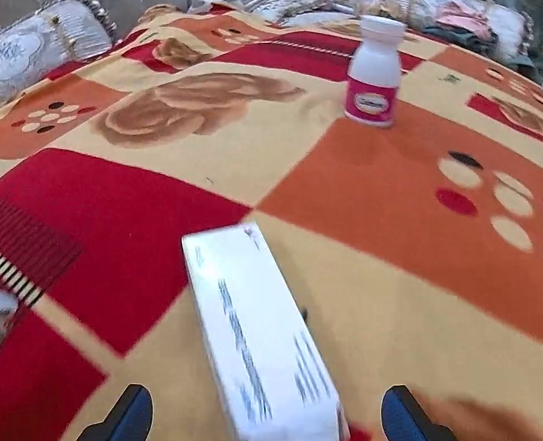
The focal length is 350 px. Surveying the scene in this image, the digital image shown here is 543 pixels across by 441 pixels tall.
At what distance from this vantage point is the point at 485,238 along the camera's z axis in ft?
0.697

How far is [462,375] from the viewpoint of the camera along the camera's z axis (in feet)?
0.468

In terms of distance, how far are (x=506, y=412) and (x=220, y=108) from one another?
33.5cm

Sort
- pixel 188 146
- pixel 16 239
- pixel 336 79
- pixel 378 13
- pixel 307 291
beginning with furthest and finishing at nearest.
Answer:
pixel 378 13
pixel 336 79
pixel 188 146
pixel 16 239
pixel 307 291

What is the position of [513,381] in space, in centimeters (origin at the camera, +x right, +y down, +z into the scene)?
(13.2, 7.7, 13.8)

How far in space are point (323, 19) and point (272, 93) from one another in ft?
3.538

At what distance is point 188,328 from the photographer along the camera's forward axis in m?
0.164

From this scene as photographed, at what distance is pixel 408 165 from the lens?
267mm

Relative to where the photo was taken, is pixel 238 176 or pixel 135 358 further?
pixel 238 176

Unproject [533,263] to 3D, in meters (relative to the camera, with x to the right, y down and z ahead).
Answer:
(0.190, 0.019, 0.199)

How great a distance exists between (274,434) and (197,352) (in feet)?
0.194

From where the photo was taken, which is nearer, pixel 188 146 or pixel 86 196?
pixel 86 196

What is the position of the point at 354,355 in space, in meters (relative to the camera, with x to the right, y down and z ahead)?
(0.040, 0.063, 0.152)

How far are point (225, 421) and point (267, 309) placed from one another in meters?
0.054

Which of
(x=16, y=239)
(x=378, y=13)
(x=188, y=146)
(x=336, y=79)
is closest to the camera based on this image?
(x=16, y=239)

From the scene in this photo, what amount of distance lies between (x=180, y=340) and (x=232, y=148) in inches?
6.59

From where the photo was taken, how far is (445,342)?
0.513 feet

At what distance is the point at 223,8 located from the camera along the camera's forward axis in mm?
1080

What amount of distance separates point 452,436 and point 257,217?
17.0 centimetres

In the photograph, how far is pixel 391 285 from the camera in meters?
0.182

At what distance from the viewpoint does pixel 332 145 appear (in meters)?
0.281

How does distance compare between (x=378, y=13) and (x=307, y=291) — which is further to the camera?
(x=378, y=13)

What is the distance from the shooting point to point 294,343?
13.8cm
